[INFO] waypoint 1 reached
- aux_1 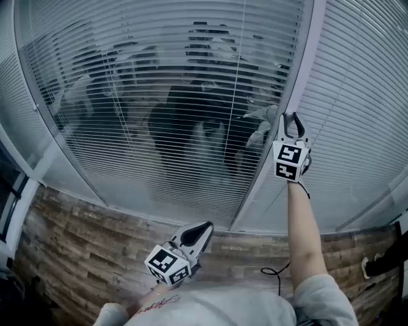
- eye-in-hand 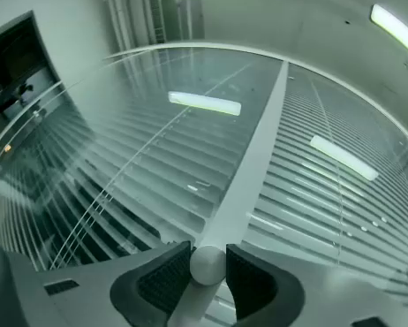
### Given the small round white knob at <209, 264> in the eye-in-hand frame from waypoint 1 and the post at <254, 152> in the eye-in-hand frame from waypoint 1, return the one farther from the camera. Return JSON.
{"estimate": "post"}

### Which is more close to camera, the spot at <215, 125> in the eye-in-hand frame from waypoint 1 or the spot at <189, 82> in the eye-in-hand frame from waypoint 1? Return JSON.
{"estimate": "spot at <215, 125> in the eye-in-hand frame from waypoint 1"}

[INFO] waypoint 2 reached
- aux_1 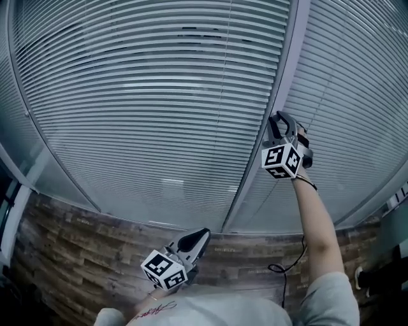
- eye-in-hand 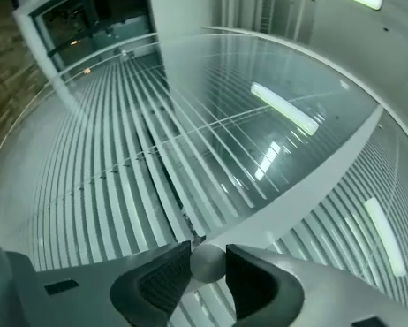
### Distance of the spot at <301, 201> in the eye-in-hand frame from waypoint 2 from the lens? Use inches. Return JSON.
{"estimate_in": 4.2}

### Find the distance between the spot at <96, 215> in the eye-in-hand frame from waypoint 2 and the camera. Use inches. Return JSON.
{"estimate_in": 5.7}

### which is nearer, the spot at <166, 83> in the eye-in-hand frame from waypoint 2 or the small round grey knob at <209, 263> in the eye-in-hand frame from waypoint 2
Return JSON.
{"estimate": "small round grey knob at <209, 263> in the eye-in-hand frame from waypoint 2"}

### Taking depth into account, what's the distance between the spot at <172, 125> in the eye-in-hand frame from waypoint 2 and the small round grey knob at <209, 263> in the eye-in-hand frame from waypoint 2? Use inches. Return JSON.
{"estimate_in": 8.2}

